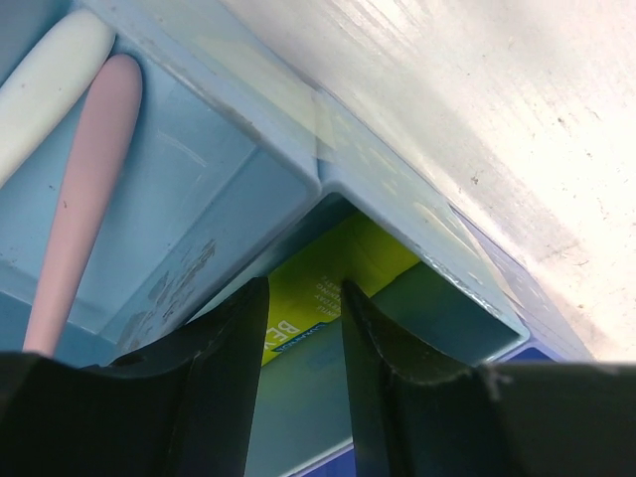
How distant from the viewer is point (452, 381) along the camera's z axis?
0.121ft

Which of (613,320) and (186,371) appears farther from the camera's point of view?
(613,320)

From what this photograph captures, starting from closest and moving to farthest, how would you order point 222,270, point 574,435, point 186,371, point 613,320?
point 574,435 → point 186,371 → point 222,270 → point 613,320

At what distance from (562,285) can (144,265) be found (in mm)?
205

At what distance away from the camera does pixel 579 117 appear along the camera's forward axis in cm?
14.5

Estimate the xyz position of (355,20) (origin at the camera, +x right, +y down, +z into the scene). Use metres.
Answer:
(0.012, -0.070, 0.122)

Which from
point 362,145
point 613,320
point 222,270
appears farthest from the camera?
point 613,320

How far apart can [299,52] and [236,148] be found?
0.131ft

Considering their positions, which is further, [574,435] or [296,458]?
[296,458]

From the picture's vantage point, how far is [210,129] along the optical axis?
13.8 centimetres

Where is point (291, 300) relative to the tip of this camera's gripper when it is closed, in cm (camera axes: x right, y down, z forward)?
(-0.6, 0.8, 2.1)

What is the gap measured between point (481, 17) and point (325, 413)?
152mm

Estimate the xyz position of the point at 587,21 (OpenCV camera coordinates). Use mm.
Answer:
(88, -72, 125)

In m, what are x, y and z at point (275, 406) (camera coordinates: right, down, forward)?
(-0.018, 0.073, 0.174)

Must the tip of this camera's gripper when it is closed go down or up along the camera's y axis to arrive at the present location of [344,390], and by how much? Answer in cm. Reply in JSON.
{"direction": "down", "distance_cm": 4.2}

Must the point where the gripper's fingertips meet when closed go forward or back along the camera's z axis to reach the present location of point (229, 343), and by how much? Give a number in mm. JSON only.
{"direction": "back", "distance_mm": 58}

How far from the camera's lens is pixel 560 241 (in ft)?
0.593

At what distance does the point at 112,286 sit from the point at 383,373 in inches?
6.13

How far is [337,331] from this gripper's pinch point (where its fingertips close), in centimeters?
3.8

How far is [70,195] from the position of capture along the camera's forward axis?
0.422 ft

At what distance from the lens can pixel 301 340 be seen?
18.7cm

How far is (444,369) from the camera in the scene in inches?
2.70

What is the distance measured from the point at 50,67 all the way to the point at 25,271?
0.333ft

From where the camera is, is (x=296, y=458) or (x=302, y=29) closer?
(x=302, y=29)

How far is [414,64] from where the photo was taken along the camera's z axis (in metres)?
0.131

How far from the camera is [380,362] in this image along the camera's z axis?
74mm

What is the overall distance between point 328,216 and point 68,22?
0.337ft
